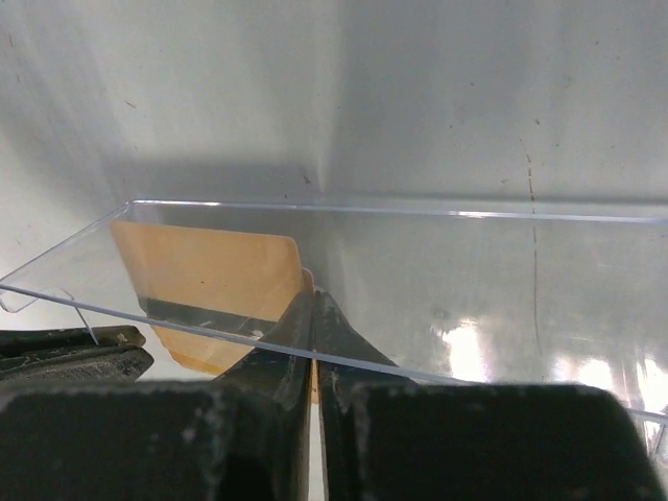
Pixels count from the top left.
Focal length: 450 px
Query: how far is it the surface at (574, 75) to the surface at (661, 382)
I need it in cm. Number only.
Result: 9.2
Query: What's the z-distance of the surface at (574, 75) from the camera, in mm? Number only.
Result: 99
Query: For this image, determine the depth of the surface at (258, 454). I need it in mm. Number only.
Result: 38
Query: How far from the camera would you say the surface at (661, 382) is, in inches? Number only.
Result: 5.2
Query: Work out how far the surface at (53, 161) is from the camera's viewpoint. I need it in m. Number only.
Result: 0.191
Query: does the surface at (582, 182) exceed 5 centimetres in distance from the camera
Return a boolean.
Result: True
